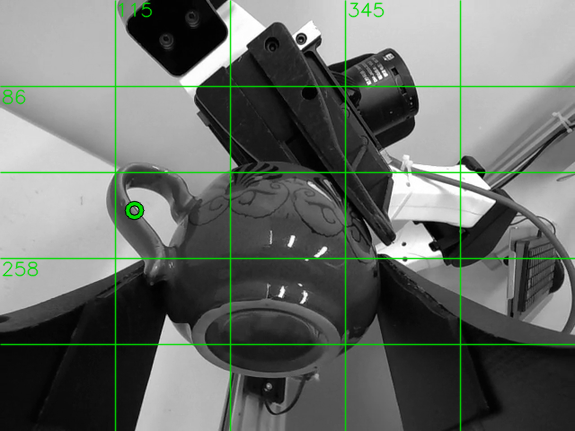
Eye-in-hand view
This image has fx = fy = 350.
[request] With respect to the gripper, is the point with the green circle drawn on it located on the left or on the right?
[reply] left
